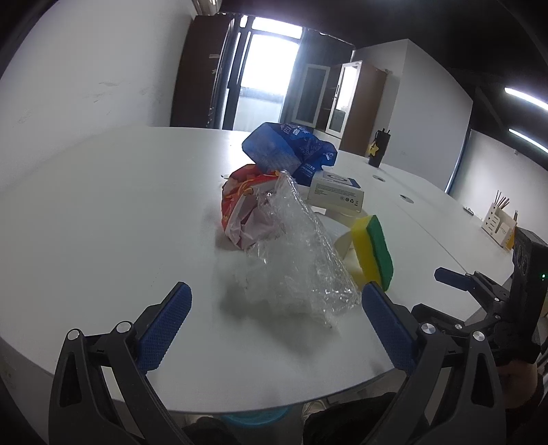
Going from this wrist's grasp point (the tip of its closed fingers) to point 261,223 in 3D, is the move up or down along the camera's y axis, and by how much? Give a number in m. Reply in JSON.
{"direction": "up", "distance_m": 0.040}

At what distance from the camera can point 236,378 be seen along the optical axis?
0.436 ft

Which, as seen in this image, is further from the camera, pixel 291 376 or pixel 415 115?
pixel 415 115

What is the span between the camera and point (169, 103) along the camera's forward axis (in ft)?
5.81

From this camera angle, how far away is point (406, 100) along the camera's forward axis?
5.919 ft

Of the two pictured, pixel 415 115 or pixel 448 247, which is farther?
pixel 415 115

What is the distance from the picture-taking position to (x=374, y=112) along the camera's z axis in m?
2.13

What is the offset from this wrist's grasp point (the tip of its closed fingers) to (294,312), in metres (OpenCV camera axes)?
(0.019, 0.052, 0.073)

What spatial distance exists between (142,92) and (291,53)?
2655 millimetres

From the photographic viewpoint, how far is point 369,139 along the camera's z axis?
233.4cm

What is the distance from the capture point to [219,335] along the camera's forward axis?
0.537 ft

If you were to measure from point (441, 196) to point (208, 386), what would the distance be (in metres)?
1.49

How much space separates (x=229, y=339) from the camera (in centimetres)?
16.3

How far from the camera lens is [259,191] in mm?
276

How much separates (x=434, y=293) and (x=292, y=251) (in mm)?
275

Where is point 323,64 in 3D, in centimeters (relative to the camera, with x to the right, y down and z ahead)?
(74.4, -254.2, 252.6)

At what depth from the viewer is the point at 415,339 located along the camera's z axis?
0.200 ft

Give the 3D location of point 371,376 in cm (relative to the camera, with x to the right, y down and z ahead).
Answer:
(9.0, 14.1, 14.7)

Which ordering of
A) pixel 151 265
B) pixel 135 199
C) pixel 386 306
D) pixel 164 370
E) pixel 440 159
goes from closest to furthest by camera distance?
pixel 386 306, pixel 164 370, pixel 151 265, pixel 135 199, pixel 440 159

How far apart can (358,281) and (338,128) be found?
2.61 metres

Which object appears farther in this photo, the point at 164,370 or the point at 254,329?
the point at 254,329

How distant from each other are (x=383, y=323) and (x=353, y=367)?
11.1 cm

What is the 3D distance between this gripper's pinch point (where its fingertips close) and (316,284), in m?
0.06

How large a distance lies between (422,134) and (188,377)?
3.06 m

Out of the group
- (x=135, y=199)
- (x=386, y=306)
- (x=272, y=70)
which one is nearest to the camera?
(x=386, y=306)

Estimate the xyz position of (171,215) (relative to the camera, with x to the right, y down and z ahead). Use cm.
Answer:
(-16.1, -1.7, 29.7)

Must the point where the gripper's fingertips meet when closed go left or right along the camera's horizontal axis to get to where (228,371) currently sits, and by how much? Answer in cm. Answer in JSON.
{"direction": "left", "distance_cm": 3.7}
